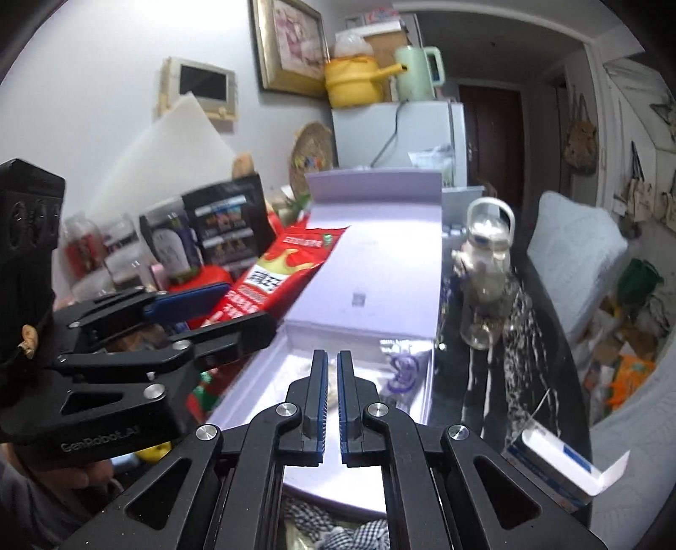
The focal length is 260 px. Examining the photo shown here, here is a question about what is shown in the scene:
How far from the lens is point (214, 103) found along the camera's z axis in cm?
45.8

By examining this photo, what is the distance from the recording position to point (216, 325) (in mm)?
106

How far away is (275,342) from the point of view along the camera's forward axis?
0.367m

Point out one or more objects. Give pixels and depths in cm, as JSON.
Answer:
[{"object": "open white box", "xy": [372, 270], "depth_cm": 37.1}]

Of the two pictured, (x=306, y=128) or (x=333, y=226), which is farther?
(x=306, y=128)

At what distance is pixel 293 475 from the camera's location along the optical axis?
23.1 centimetres

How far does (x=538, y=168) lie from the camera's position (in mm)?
2257

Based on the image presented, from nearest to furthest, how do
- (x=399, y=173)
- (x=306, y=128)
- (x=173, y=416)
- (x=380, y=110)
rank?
(x=173, y=416), (x=399, y=173), (x=306, y=128), (x=380, y=110)

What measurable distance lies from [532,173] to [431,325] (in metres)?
3.622

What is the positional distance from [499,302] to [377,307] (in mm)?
175

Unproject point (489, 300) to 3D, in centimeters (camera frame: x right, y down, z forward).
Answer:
(21.3, 1.6, 30.9)

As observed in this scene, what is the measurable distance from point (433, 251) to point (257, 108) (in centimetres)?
66.6

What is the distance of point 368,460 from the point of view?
69mm

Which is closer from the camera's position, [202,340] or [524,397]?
[202,340]

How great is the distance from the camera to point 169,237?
0.956ft

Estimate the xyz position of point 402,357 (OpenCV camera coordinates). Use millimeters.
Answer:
(84, 83, 300)

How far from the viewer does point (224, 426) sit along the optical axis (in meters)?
0.263

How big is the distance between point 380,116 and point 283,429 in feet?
3.334
